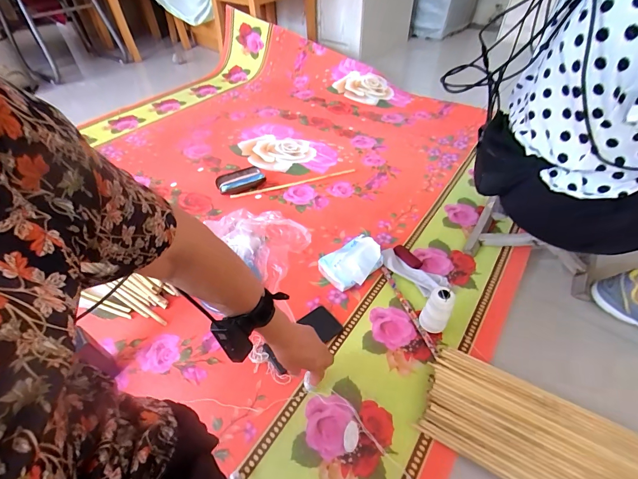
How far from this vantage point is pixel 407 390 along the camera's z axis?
0.60 m

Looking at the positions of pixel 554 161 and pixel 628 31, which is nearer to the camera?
pixel 628 31

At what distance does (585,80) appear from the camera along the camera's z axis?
0.47 meters

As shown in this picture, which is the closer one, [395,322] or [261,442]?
[261,442]

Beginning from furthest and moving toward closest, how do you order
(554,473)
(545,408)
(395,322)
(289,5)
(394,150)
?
1. (289,5)
2. (394,150)
3. (395,322)
4. (545,408)
5. (554,473)

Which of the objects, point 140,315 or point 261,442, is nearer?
point 261,442

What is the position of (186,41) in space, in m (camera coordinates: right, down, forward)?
(-0.873, -1.306, 2.121)

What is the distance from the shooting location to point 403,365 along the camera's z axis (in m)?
0.64

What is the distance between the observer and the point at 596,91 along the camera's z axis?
18.64 inches

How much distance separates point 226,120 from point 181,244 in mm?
1242

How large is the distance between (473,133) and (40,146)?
4.629 ft

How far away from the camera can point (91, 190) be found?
8.42 inches

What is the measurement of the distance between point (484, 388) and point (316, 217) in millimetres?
611

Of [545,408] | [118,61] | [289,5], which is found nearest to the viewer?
[545,408]

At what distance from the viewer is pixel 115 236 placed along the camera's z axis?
10.01 inches

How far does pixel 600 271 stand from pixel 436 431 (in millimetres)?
755

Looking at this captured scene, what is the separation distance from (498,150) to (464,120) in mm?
820

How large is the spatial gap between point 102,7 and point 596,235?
8.078 feet

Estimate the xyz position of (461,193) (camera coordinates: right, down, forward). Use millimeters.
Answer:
(477, -153, 1077)

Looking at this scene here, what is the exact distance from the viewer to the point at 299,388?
0.62 m

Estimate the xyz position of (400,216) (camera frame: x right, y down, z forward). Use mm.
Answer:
(247, -69, 974)

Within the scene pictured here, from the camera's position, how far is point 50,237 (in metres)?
0.18

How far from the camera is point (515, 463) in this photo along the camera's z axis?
505mm
